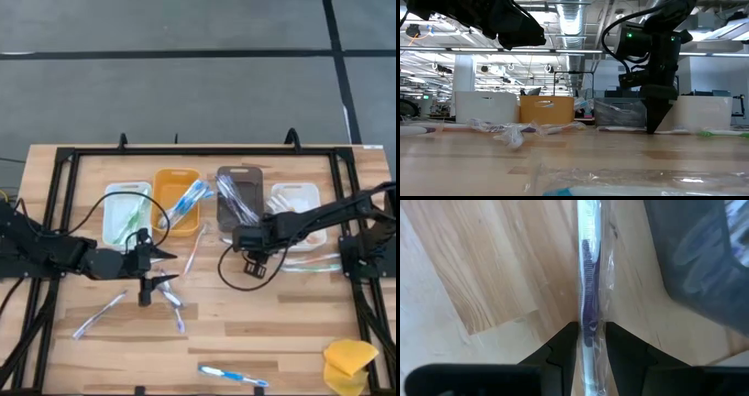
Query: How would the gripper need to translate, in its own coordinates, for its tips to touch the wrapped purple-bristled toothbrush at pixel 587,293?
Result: For the jaws to reach the wrapped purple-bristled toothbrush at pixel 587,293, they need to travel 3 mm to the left, 22 mm up and 3 mm forward.
